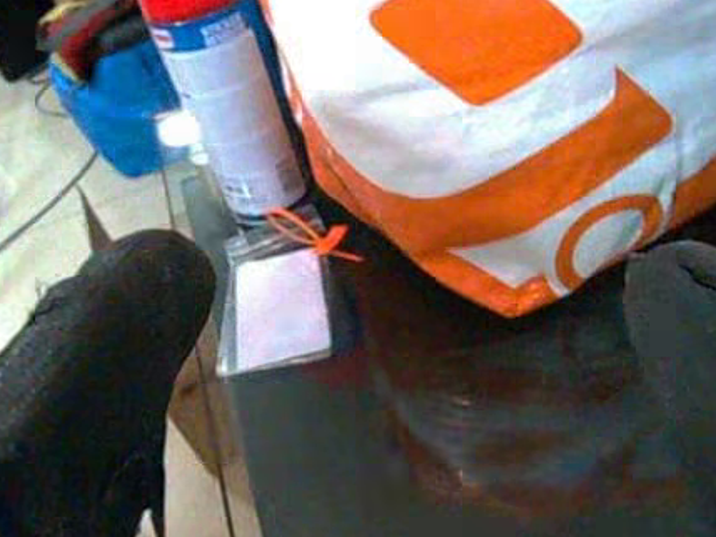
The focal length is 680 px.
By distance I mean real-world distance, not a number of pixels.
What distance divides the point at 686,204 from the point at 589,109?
87 millimetres

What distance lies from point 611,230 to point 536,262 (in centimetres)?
3.6

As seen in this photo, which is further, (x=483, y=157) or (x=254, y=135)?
(x=254, y=135)

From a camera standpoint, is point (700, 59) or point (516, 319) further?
point (516, 319)

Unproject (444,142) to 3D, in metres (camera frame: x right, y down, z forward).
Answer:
(0.035, -0.050, 0.270)

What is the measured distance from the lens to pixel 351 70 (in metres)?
0.259

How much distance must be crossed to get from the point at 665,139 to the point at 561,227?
56mm

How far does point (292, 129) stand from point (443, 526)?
0.780ft

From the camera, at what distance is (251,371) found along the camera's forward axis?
0.351 meters

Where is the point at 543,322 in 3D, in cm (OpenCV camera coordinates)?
(9.0, 2.7, 33.3)

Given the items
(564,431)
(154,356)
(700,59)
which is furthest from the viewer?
(564,431)

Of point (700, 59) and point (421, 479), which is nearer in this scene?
point (700, 59)

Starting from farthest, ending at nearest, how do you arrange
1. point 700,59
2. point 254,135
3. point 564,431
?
point 254,135, point 564,431, point 700,59

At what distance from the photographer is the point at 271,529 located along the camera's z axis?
29.5 cm

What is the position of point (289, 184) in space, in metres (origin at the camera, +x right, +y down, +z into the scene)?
(-0.042, -0.051, 0.414)

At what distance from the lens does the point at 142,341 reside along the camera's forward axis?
0.081 meters

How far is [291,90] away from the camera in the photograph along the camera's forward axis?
0.314 metres

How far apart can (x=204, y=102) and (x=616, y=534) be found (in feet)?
0.928

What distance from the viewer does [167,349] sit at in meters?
0.088

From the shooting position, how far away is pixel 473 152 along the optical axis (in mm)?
271

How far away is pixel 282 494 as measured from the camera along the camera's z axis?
11.98 inches

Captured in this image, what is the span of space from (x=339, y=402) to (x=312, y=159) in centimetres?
12.9

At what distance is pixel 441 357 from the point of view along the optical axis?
0.333 meters
